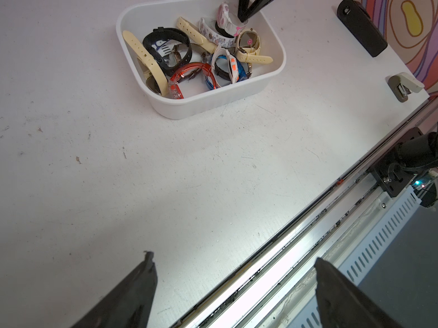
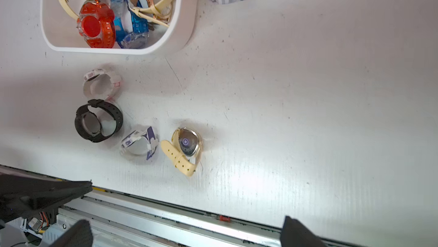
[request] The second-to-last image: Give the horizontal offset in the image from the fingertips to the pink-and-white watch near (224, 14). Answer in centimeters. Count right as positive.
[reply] -1.5
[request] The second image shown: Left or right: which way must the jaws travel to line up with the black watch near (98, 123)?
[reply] left
